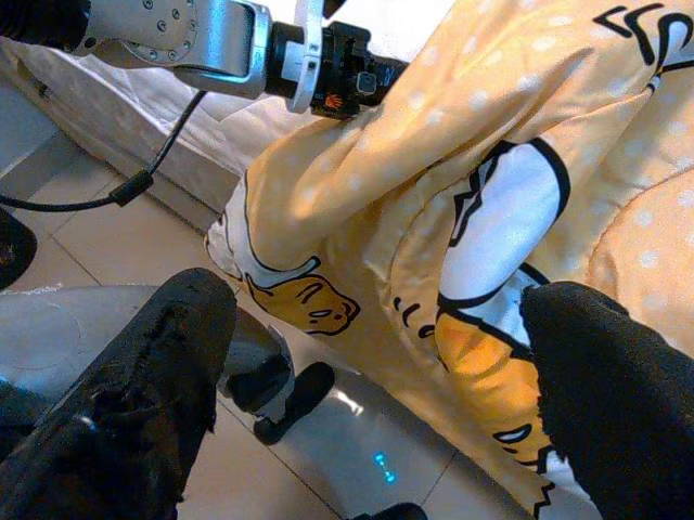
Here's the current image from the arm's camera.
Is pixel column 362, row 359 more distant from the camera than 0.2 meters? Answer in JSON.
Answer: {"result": true}
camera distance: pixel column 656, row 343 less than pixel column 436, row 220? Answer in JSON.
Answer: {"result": true}
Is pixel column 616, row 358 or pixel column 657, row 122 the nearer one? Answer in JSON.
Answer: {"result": "pixel column 616, row 358"}
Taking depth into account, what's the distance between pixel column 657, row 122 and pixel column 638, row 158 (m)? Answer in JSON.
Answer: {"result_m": 0.028}
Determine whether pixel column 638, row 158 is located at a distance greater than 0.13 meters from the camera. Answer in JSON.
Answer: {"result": true}
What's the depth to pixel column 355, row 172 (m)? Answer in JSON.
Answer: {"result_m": 0.317}
